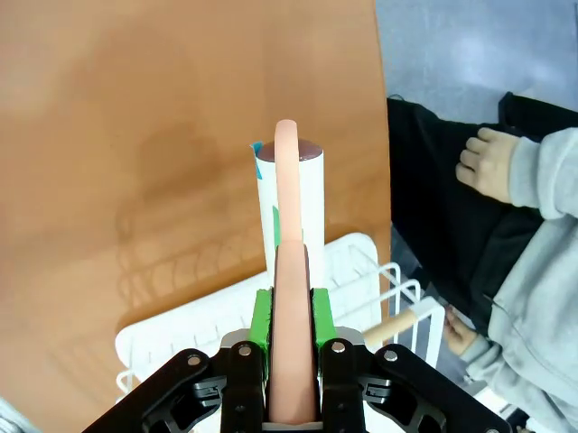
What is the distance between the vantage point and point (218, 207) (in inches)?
11.69

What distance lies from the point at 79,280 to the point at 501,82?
1.753 m

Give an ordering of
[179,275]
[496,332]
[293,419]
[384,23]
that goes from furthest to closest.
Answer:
[384,23]
[496,332]
[179,275]
[293,419]

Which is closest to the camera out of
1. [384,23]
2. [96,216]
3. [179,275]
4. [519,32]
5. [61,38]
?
[61,38]

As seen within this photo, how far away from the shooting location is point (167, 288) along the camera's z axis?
315mm

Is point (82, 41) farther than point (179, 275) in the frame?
No

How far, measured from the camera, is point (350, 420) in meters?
0.071

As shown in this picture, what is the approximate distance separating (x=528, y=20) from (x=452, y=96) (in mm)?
799

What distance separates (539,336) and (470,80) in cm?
124.0

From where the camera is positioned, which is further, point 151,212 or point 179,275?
point 179,275

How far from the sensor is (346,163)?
1.062 ft

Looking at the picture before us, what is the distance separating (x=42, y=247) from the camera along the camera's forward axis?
247 mm

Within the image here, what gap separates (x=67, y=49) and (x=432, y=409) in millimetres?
305

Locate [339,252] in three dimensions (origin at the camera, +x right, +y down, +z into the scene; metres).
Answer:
(0.055, 0.034, 0.357)

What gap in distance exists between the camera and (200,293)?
0.333 m

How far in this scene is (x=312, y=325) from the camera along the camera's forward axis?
0.391 feet

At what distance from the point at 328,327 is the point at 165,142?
208 millimetres

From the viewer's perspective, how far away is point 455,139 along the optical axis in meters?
0.519

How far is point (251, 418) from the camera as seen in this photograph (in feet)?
0.244

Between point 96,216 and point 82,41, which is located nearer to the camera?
point 82,41

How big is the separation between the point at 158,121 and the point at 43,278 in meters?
0.196

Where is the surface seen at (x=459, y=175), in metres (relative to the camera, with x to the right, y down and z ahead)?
(0.256, -0.069, 0.444)

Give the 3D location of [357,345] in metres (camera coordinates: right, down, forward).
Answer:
(0.024, 0.043, 0.107)
